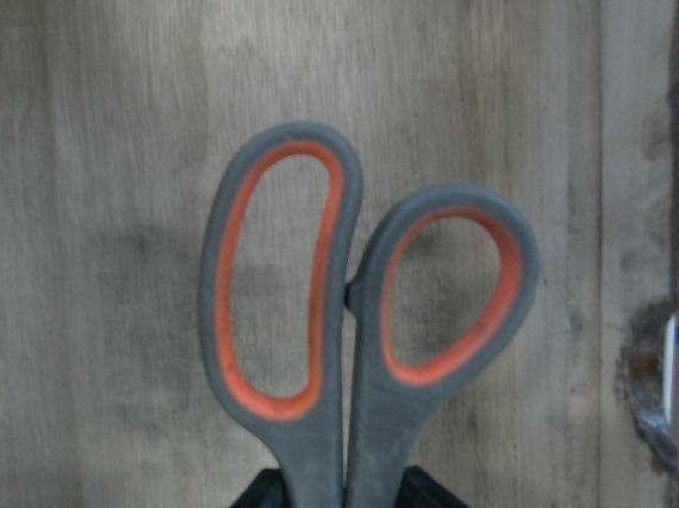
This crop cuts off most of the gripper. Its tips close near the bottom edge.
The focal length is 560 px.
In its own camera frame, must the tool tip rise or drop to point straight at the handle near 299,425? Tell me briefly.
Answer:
Move the hand up.
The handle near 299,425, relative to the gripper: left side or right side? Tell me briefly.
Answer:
Easy: left.
